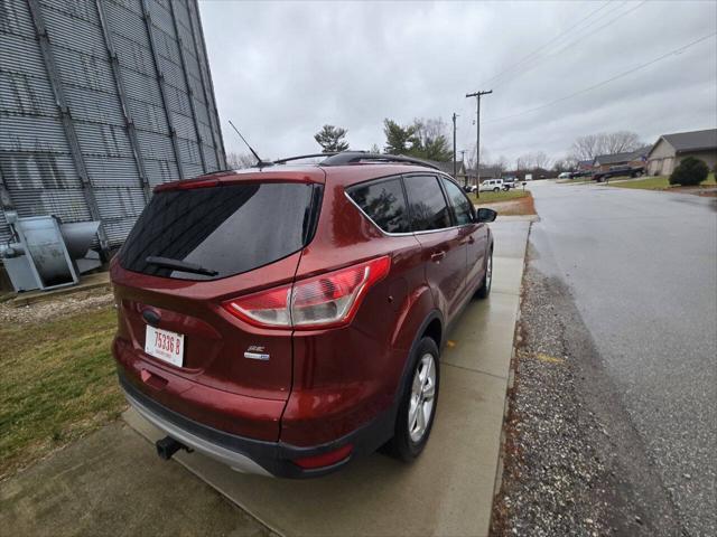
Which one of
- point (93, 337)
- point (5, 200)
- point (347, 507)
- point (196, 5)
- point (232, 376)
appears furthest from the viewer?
point (196, 5)

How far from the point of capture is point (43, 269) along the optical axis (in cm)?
614

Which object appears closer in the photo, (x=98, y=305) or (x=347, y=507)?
(x=347, y=507)

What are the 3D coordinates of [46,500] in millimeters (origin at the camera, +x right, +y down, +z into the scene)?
(-1839, 1370, 1904)

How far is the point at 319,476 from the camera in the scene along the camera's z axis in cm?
142

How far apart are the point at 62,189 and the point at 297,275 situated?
29.8 feet

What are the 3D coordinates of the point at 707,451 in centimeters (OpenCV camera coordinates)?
(224, 118, 207)

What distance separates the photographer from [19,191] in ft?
22.4

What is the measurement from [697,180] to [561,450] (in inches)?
1338

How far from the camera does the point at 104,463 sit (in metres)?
2.15

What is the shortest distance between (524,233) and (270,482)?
10.5 m

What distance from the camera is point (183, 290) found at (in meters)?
1.45

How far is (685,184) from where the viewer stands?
24938mm

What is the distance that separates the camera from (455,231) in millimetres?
2830

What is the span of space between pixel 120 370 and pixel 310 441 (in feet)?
4.58

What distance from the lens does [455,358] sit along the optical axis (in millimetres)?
3188

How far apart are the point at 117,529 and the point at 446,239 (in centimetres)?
267

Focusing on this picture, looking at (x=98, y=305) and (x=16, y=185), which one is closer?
(x=98, y=305)

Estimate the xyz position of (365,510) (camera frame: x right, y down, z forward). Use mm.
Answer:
(40, 1320, 1758)

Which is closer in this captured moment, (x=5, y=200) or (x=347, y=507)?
(x=347, y=507)

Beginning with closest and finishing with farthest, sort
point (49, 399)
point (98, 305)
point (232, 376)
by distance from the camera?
1. point (232, 376)
2. point (49, 399)
3. point (98, 305)

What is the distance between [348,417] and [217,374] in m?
0.63

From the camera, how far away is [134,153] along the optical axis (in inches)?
345
